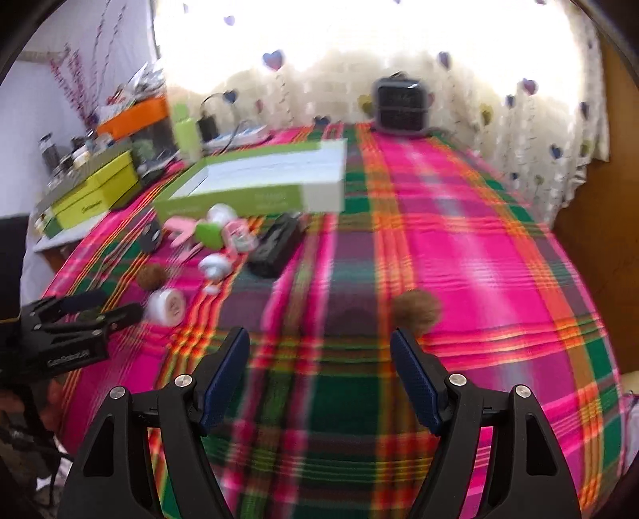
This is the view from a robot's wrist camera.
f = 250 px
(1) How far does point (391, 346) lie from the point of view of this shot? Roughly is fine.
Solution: 0.11 m
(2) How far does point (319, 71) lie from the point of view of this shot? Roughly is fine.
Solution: 0.49 m
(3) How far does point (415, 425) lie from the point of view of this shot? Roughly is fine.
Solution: 0.10 m
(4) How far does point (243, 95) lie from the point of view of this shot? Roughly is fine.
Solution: 0.57 m
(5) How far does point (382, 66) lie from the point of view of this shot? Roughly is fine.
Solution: 0.46 m
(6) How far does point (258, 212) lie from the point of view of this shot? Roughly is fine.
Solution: 0.25 m
